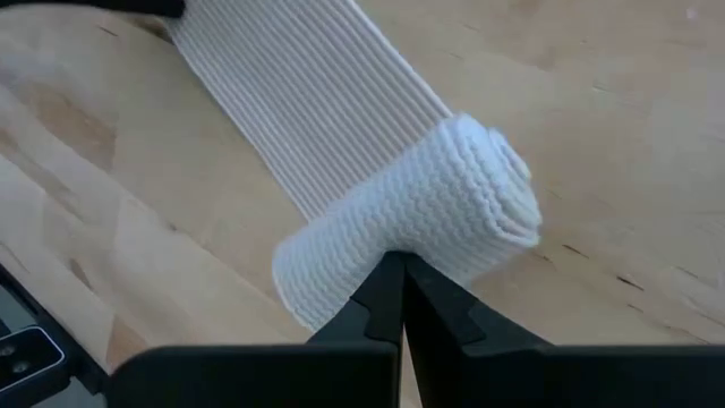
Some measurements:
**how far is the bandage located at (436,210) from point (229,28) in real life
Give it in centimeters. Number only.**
12.8

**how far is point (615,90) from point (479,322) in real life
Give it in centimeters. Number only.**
8.6

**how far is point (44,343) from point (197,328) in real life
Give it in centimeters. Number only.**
14.4

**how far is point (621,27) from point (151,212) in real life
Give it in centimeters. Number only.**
23.0

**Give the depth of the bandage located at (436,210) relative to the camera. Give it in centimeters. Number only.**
10.4

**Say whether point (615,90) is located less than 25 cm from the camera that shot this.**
yes

